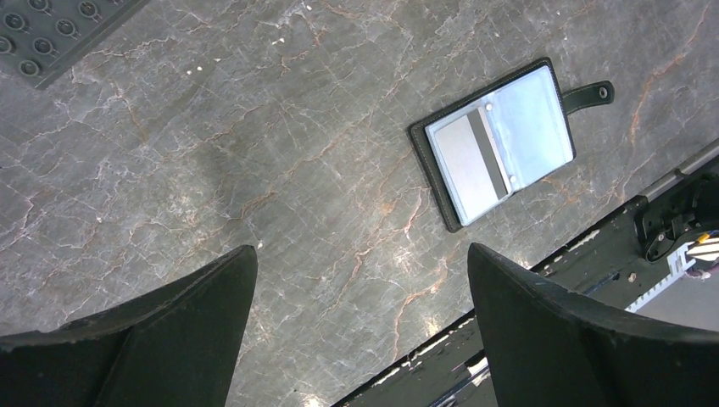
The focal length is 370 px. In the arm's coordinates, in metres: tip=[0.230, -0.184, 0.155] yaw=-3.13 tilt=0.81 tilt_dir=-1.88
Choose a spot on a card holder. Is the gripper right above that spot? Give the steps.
Card holder: at (493, 142)
Spot straight below the gripper: (303, 206)
Error right in the picture ≈ 0.168 m
Error up in the picture ≈ 0.050 m
Picture right, in the arm's axes = (cos(yaw), sin(yaw)) = (cos(-3.13), sin(-3.13)) = (-1.000, -0.012)
Picture up, in the arm's axes = (-sin(yaw), cos(yaw)) = (0.012, -1.000)
Move = error right × picture right + error up × picture up = 0.168 × (-1.000, -0.012) + 0.050 × (0.012, -1.000) = (-0.167, -0.052) m
Goal = tip + move = (0.230, -0.184) + (-0.167, -0.052) = (0.063, -0.236) m
Length of the move = √((-0.167)² + (-0.052)²) = 0.175 m
Lined up (within 0.02 m)? 0.175 ≥ 0.02, so no
